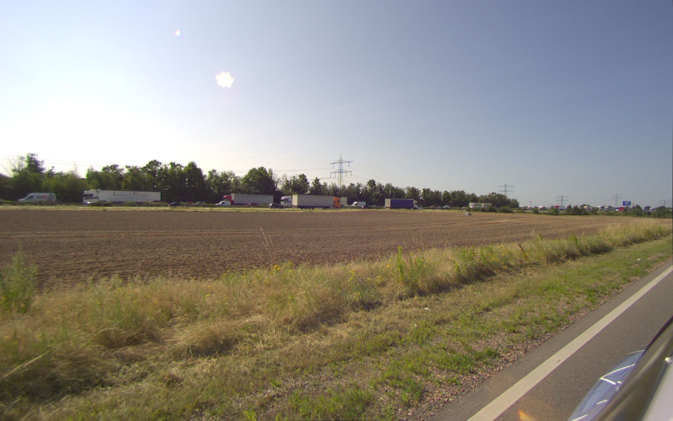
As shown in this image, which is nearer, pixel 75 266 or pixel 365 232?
pixel 75 266

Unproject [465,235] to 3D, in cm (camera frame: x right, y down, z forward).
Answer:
(1068, 225, 2789)

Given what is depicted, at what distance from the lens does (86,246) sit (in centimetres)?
1397

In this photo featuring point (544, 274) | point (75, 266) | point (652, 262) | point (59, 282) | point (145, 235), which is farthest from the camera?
point (145, 235)

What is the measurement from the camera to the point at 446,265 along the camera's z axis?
8.13 meters

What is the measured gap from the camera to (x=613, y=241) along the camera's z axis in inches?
654

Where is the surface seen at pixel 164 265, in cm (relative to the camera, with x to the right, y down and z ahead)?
(-490, 164, 1016)

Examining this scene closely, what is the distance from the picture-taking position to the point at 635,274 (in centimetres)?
844

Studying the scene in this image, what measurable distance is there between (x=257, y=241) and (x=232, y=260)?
7.23 m

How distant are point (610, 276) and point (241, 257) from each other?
34.5 ft

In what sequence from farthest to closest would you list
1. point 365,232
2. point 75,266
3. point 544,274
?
1. point 365,232
2. point 75,266
3. point 544,274

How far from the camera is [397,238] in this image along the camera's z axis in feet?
78.5

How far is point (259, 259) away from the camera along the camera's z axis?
12.0 metres

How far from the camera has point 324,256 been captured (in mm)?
13354

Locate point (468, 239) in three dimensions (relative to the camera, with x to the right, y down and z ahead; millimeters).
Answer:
(9788, 2243, 24977)

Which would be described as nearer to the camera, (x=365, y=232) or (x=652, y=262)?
(x=652, y=262)

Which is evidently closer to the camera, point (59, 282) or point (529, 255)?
point (59, 282)

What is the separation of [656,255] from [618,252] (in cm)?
146

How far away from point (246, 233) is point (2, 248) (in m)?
14.0

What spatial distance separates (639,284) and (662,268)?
3.22 m

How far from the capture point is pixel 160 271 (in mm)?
9285

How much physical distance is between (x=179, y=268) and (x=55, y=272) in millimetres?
2819

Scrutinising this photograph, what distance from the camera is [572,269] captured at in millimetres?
9280
